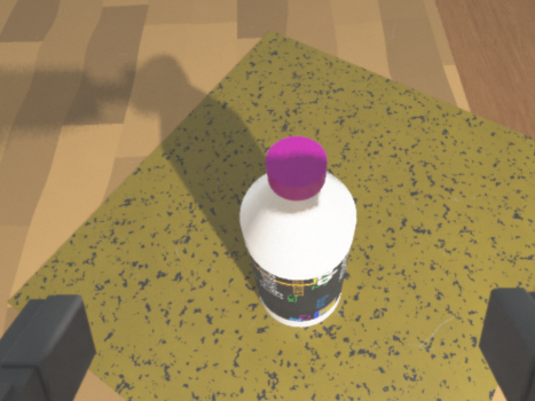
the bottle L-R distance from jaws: 0.7 cm to the right
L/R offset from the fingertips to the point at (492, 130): 20.6 cm to the right
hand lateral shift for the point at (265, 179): 1.1 cm to the left
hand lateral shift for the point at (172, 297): 9.1 cm to the left
